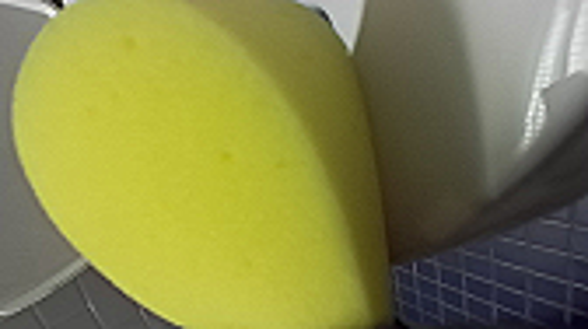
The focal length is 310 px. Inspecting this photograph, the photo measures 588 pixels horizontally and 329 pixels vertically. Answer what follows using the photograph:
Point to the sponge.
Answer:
[194,166]

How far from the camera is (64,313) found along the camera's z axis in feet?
1.96

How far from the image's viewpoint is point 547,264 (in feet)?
1.49
